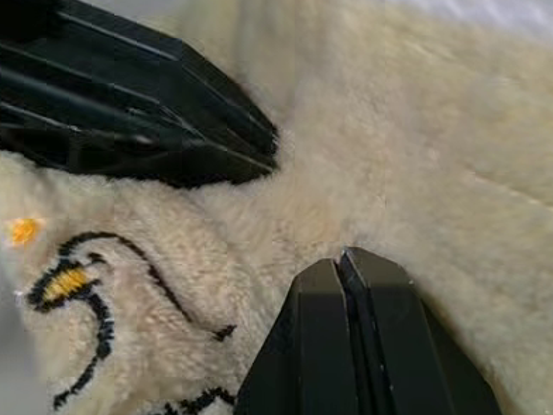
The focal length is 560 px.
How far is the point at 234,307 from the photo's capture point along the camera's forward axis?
9.5cm

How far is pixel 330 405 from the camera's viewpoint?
0.196 ft

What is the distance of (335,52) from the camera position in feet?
0.377

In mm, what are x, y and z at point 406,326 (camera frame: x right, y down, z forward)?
(16, 15, 68)

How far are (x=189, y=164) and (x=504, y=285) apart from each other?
0.068m

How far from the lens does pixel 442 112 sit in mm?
95

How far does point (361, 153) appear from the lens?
106mm

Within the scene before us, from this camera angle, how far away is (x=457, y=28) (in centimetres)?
9.6

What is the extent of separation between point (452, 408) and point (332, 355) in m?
0.015

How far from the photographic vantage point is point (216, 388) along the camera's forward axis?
3.28 inches

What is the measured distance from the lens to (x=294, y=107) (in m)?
0.120

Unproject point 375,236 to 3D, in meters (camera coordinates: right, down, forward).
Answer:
(0.017, 0.005, 0.096)

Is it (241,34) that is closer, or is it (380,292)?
(380,292)

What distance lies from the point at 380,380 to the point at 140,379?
0.120 feet

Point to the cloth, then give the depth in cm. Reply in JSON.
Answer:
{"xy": [373, 192], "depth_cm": 10.1}

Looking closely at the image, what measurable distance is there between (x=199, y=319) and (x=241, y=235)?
1.9 centimetres

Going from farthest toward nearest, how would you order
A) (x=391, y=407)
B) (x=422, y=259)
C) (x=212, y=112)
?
(x=212, y=112)
(x=422, y=259)
(x=391, y=407)

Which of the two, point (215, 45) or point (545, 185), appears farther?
point (215, 45)
